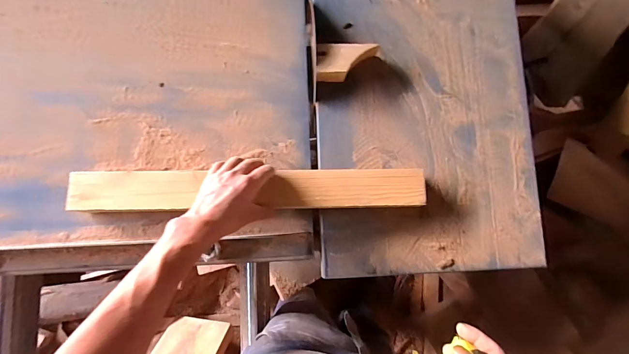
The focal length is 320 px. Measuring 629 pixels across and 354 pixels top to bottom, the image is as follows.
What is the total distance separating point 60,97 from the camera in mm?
545

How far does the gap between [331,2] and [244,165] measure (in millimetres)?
370

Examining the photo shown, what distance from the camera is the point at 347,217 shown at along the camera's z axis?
563mm

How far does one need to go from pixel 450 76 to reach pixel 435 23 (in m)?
0.109

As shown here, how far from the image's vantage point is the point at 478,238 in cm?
57.1

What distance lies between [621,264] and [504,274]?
563 millimetres

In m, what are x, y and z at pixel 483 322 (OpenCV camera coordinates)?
(0.531, 0.458, 1.007)

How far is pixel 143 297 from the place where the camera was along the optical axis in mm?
343

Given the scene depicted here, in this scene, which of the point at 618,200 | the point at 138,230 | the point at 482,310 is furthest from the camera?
the point at 618,200

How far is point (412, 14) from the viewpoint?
618 millimetres

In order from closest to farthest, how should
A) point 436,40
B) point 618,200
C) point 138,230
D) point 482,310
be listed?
point 138,230
point 436,40
point 482,310
point 618,200

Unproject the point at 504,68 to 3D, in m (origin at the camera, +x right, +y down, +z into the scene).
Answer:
(0.364, -0.207, 0.614)

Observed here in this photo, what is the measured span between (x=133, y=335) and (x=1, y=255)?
33.8 centimetres

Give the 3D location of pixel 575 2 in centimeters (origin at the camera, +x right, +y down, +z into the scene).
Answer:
(70.1, -46.9, 86.3)

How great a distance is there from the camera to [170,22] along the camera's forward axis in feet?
1.907

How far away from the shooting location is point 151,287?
351 millimetres

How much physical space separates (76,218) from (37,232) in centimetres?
6.2

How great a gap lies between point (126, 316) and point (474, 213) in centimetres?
54.4

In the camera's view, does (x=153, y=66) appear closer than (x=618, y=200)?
Yes

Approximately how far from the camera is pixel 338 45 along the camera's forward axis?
22.02 inches

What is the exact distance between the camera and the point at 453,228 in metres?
0.568

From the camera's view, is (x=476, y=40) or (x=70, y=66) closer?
(x=70, y=66)

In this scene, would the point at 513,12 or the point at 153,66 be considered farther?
the point at 513,12
